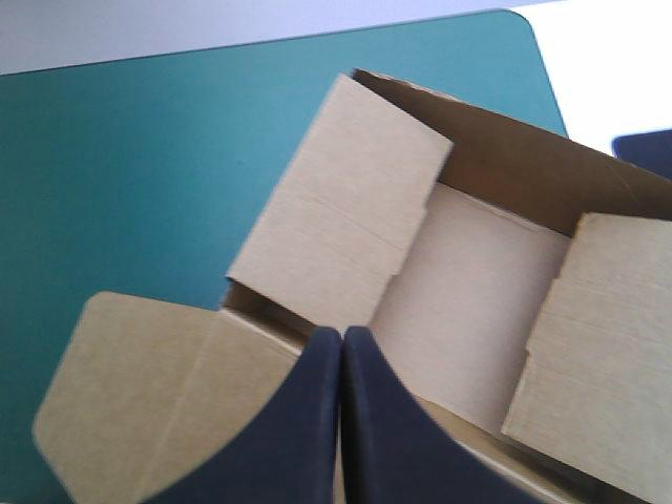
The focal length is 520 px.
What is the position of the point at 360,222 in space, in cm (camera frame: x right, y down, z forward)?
(1.6, -0.3, 31.5)

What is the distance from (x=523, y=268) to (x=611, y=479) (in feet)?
0.575

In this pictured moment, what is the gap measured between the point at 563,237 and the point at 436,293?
120 mm

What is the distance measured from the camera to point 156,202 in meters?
0.476

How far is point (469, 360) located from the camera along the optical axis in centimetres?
41.0

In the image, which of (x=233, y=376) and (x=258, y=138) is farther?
(x=258, y=138)

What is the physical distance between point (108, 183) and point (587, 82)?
460 mm

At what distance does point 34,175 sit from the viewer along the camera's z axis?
19.47 inches

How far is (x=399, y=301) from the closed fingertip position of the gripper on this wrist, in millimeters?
313

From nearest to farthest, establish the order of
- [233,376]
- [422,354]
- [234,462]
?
1. [234,462]
2. [233,376]
3. [422,354]

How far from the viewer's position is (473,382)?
40.4cm

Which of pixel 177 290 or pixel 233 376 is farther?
pixel 177 290

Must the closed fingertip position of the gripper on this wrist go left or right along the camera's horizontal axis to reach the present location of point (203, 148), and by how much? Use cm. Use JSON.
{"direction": "left", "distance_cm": 12.5}

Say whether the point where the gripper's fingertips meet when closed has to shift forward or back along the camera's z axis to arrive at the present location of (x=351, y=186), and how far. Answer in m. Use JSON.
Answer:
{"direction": "forward", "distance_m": 0.199}

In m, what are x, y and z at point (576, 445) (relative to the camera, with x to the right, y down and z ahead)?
(0.146, 0.131, 0.315)

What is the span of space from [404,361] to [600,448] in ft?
0.483

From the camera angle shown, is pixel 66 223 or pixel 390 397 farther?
pixel 66 223

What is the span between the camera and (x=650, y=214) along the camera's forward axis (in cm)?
37.3

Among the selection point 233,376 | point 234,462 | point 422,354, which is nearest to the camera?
point 234,462

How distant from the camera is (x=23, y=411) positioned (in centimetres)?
42.4

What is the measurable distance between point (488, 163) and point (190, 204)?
0.261 metres

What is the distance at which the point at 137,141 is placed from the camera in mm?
498

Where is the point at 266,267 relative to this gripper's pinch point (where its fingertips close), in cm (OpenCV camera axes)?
(-4.2, -0.9, 18.1)

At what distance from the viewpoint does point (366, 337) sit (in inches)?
4.40

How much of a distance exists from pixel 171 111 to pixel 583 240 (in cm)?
38.2

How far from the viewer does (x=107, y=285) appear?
1.490 feet

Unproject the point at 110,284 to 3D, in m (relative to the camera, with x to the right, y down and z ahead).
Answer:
(-0.195, 0.049, 0.454)
